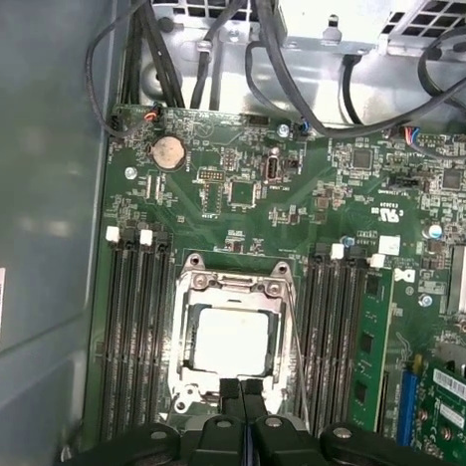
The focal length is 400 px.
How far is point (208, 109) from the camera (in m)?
0.267
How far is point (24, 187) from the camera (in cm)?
16.1
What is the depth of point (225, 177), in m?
0.253
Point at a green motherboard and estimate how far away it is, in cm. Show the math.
Location: (239, 194)
Edges: (311, 134), (311, 425)
Size in pixels = 425 − 134 = 291 px
True size ≈ 18.5 cm
Depth = focal length × true size ÷ size in pixels = 400 × 18.5 ÷ 291 = 25.4 cm
